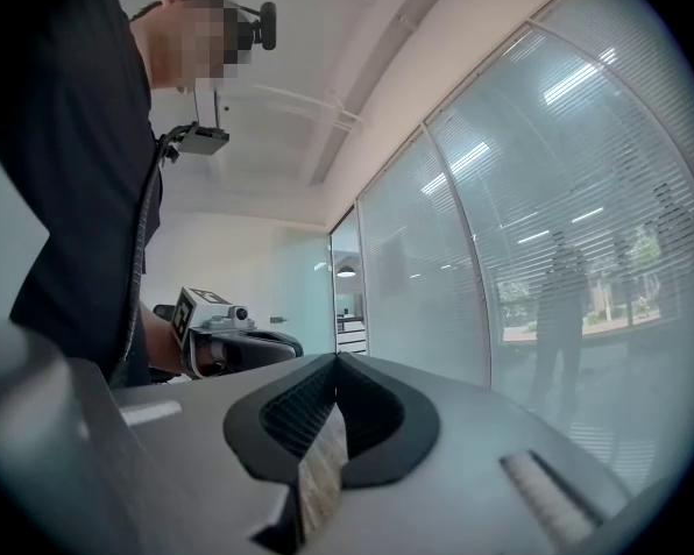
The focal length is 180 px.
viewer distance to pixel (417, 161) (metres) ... 1.09
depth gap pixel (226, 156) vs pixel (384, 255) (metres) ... 0.51
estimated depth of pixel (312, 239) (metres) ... 2.52
